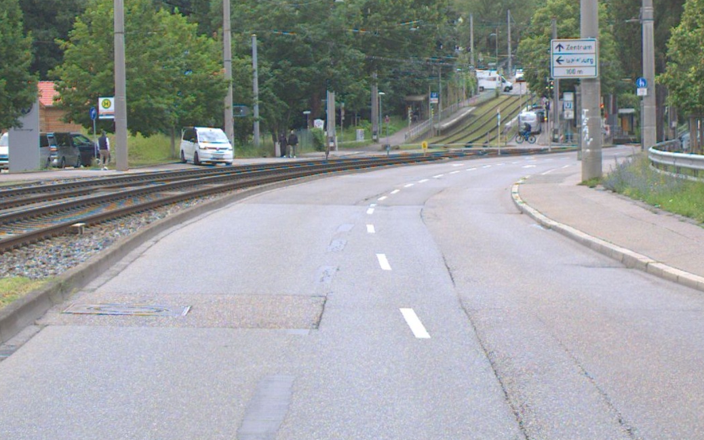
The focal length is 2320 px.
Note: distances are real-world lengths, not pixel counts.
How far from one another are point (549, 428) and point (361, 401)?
1303 millimetres

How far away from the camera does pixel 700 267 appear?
25.9 metres

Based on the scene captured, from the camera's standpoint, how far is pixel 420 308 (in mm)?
20463

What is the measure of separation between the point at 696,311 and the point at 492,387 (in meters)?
6.40

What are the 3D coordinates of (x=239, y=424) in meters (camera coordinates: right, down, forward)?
(-0.59, 1.06, 12.11)

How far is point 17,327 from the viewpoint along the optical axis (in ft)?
53.4

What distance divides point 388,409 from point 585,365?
112 inches

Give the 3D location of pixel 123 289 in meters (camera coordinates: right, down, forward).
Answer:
(-2.17, 0.66, 22.12)

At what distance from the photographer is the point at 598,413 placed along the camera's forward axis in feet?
42.6

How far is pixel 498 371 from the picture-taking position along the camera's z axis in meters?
15.2

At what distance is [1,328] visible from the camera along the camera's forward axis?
15.9 m

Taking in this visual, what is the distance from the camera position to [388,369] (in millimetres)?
15185

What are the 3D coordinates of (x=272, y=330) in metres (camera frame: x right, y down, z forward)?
(-0.62, 0.86, 18.18)

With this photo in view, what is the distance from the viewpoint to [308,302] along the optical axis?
20690 mm

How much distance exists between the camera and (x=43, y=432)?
11786 mm
